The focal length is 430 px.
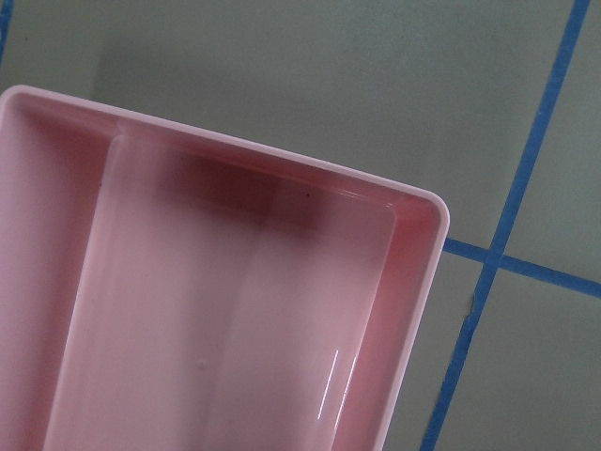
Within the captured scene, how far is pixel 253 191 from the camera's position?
1.068 feet

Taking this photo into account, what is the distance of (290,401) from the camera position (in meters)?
0.334

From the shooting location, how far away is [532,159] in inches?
12.27

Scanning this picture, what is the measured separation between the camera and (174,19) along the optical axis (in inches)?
12.80

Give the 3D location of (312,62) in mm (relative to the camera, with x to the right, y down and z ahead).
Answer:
(8, -119, 319)

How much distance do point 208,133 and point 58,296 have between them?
0.194 m

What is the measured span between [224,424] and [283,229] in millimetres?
159

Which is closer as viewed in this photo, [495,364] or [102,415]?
[495,364]

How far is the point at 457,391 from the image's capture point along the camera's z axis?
326mm

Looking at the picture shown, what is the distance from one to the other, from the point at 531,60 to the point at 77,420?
44.0 centimetres

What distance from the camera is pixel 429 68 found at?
0.313 metres

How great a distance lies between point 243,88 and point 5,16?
19.7cm

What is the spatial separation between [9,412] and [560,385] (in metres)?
0.400

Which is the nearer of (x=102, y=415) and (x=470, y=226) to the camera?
(x=470, y=226)

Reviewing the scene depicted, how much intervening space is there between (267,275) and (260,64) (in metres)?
0.158

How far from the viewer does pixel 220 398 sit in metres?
0.338

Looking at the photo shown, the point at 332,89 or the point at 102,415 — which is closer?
the point at 332,89

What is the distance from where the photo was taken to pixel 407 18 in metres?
0.312

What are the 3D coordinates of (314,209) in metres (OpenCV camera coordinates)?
(0.009, -0.011, 0.323)

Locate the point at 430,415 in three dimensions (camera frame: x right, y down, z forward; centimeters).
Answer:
(9.8, 14.5, 32.9)

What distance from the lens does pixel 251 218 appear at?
0.327 meters
